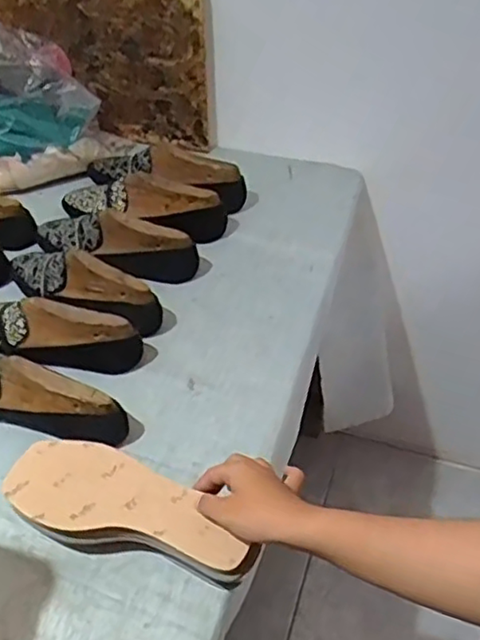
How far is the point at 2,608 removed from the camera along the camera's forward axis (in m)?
0.580

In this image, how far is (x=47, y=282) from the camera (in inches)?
32.31

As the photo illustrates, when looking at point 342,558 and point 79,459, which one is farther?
point 79,459

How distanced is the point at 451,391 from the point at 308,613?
54.2 centimetres

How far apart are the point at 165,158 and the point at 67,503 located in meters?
0.542

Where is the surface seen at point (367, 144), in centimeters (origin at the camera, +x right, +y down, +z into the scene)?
(18.3, -25.1, 92.8)

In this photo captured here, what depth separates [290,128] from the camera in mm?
991

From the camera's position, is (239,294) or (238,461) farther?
(239,294)

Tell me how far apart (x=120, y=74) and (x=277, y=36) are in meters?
0.319

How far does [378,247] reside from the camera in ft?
3.802

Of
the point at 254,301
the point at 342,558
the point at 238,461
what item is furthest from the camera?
the point at 254,301

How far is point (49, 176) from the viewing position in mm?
1010

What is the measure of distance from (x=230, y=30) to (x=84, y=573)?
705 millimetres

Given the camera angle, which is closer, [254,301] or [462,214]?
[254,301]

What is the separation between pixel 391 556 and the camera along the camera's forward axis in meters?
0.470

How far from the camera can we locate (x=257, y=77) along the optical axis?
0.937 m

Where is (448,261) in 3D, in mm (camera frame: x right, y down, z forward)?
(364, -102, 1127)

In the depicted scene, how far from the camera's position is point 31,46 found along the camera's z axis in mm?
994

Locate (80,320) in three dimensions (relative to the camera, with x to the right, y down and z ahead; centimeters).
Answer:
(-18.6, 0.1, 74.0)

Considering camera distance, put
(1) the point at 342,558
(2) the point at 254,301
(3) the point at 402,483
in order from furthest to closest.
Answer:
1. (3) the point at 402,483
2. (2) the point at 254,301
3. (1) the point at 342,558

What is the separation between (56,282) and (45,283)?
19 mm

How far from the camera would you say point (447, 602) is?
0.455 m

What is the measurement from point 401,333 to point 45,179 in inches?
29.34
